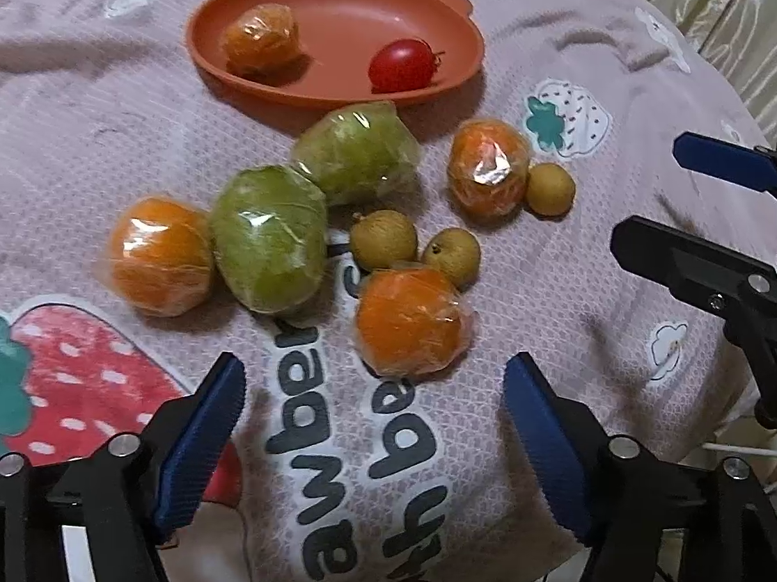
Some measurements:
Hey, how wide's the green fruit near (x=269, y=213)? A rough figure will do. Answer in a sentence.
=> That'd be about 36 mm.
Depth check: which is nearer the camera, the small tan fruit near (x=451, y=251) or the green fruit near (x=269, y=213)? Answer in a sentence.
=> The nearer one is the green fruit.
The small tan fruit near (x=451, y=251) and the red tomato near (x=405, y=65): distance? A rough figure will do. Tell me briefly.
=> ~95 mm
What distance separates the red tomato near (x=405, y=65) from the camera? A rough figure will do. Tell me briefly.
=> Looks like 190 mm.
